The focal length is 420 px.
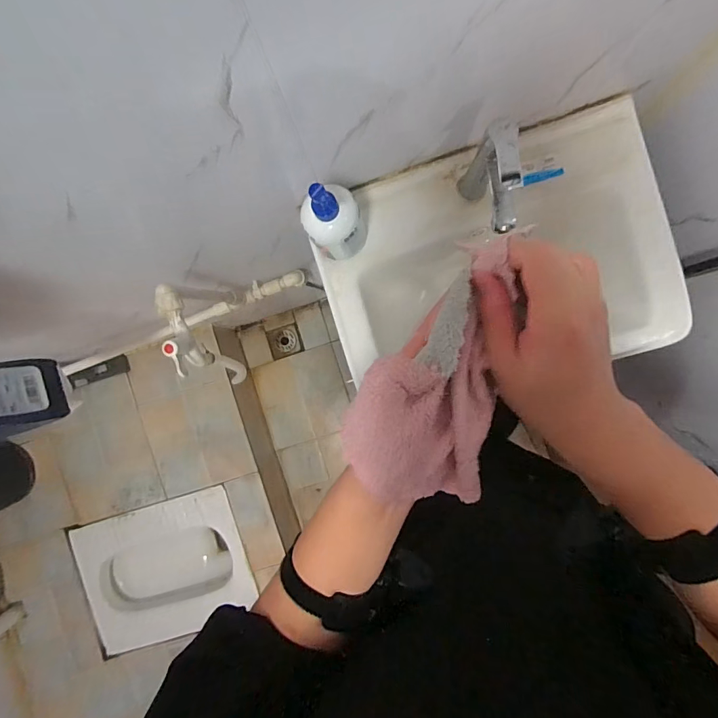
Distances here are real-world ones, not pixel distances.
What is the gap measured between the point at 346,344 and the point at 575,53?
17.52 inches

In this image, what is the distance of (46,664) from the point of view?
4.125 ft

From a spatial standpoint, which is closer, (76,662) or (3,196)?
(3,196)

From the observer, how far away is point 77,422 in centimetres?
127.1

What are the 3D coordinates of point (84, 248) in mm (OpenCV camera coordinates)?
(-431, -173, 659)

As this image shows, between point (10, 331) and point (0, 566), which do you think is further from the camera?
point (0, 566)

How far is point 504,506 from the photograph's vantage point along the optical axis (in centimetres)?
41.8

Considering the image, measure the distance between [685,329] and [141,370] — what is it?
1305mm

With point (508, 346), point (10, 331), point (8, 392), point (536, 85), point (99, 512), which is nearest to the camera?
point (508, 346)

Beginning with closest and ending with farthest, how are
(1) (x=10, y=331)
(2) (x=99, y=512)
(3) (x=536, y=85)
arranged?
(3) (x=536, y=85) < (1) (x=10, y=331) < (2) (x=99, y=512)

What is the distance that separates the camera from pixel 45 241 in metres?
0.598

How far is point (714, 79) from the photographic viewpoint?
21.11 inches

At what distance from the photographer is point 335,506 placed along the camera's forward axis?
30.6cm

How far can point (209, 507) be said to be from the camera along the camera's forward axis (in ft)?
4.233

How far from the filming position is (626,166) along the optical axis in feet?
1.920

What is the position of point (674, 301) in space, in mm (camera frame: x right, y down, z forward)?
(451, -83, 601)

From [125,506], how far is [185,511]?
6.94 inches

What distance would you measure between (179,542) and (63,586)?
354 mm

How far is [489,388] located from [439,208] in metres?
0.427

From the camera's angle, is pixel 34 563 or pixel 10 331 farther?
pixel 34 563

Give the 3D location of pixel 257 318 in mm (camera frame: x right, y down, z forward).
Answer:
(-330, -133, 1358)

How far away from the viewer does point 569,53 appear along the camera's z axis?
464 mm
